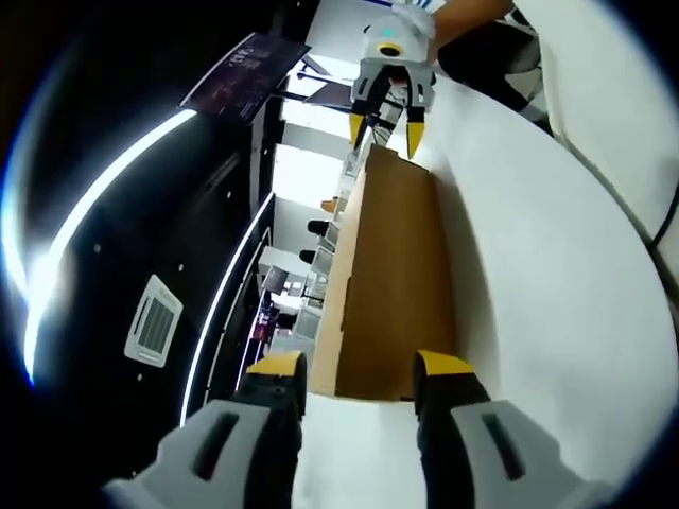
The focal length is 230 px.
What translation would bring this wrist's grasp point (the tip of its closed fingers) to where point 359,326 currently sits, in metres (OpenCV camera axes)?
(0.005, -0.005, 0.018)

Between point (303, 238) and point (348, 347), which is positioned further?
point (303, 238)

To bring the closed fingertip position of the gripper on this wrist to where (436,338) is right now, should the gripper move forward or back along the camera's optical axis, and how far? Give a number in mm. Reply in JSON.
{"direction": "forward", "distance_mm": 33}

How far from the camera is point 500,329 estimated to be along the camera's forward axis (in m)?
0.12

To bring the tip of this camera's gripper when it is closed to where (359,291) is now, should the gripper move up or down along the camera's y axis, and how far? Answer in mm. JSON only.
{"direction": "up", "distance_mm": 27}

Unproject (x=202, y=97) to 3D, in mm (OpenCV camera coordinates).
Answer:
(-609, -635, 545)

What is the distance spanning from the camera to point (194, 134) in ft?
6.60

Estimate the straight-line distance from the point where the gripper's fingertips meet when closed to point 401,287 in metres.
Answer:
0.07

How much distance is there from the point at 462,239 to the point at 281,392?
0.641 ft

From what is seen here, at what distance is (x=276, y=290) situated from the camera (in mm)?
3572

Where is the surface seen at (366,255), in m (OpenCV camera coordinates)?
(0.008, -0.002, 0.175)

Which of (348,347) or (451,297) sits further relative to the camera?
(451,297)

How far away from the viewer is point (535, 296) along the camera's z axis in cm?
10.1

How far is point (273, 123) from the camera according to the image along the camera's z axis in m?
4.24

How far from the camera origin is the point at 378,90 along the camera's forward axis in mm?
222

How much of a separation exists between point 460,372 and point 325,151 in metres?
5.34

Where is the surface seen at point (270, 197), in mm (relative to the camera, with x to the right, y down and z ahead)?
(-2220, -1543, 5328)

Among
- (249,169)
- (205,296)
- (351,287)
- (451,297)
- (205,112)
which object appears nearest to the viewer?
(351,287)

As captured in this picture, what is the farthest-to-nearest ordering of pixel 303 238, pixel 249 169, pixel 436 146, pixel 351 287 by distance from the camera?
pixel 303 238 > pixel 249 169 > pixel 436 146 > pixel 351 287

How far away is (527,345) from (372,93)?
295 millimetres

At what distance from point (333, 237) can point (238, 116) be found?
3144 millimetres

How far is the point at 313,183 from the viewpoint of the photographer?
17.448ft

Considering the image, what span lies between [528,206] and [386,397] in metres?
0.16

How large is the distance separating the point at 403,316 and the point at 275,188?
608.8 cm

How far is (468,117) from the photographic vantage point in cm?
22.3

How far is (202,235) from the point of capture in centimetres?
293.6
